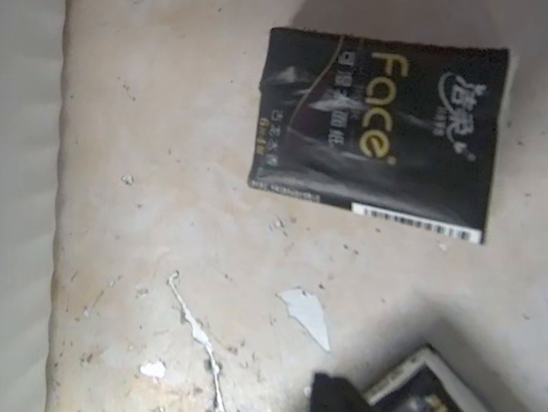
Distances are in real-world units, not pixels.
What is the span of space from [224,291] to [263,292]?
13mm

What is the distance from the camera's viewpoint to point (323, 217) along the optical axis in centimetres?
19.4

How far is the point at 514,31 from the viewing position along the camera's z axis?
0.567 ft

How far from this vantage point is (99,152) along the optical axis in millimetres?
209

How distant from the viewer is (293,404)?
20.8 centimetres

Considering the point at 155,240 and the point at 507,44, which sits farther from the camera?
the point at 155,240

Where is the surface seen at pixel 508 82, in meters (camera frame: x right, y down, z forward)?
(0.055, -0.030, 0.155)

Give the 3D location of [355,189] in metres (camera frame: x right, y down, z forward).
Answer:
(0.020, -0.005, 0.165)

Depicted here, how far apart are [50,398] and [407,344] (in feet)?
0.451

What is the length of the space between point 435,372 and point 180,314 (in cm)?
8.2

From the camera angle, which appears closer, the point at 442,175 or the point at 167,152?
the point at 442,175

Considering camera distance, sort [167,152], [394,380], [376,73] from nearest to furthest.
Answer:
1. [376,73]
2. [394,380]
3. [167,152]

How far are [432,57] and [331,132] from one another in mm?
31

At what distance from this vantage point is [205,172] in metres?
0.201

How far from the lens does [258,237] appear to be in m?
0.200

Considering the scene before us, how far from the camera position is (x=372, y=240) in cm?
19.2

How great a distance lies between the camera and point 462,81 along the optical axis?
15.6cm
